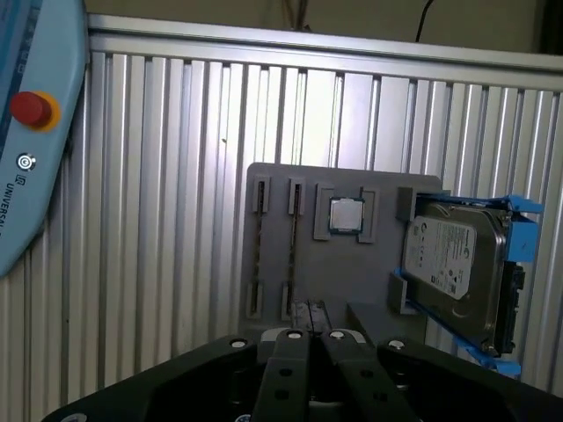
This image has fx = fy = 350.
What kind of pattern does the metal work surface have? It has a pattern of parallel grooves and ridges running along it.
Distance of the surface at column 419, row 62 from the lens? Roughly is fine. Estimated at 36 centimetres.
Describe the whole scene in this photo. A grey fixture holding computer parts, including a processor and a hard drive in a blue bracket, sits on a grooved metal table. A dark gripper reaches in from the bottom edge. Part of a pale blue control pendant with a red button shows at the left.
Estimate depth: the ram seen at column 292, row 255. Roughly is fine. 37 centimetres or so.
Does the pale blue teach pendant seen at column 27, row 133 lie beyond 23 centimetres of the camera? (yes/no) yes
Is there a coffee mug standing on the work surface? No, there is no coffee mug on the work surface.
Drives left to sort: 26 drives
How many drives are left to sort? There are 26 drives left to sort.
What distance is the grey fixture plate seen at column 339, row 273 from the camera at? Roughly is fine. I'd estimate 37 centimetres.
